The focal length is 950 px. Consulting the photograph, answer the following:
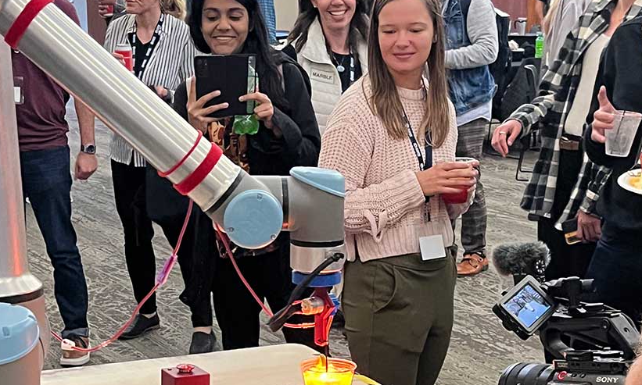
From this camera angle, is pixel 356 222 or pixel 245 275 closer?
pixel 356 222

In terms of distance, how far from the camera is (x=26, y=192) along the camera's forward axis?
3.61 metres

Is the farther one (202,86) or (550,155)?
(550,155)

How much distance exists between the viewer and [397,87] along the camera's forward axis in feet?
8.22

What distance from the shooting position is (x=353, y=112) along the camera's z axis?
7.98 ft

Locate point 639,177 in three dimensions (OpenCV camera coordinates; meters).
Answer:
(0.83, -0.04, 2.49)

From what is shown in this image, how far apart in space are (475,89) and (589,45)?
1.69m

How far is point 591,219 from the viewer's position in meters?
2.98

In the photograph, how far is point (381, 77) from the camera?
8.16 feet

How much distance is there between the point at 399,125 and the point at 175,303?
2383mm

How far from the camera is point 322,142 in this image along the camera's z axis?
249cm

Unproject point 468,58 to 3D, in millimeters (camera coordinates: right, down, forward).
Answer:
(731, -669, 4743)

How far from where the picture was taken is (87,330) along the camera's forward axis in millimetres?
3829

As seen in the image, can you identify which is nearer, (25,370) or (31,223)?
(25,370)

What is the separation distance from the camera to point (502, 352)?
3899mm

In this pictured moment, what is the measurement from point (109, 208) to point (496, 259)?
189 inches

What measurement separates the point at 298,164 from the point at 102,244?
286cm

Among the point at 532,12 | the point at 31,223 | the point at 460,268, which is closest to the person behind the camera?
the point at 460,268

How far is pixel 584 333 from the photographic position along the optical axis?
5.71 feet

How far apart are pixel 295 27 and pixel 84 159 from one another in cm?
102

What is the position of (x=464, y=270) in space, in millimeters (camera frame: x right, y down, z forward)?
(739, 402, 4906)

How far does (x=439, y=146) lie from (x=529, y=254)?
0.54 metres

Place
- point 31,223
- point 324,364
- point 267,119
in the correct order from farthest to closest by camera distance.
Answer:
point 31,223, point 267,119, point 324,364
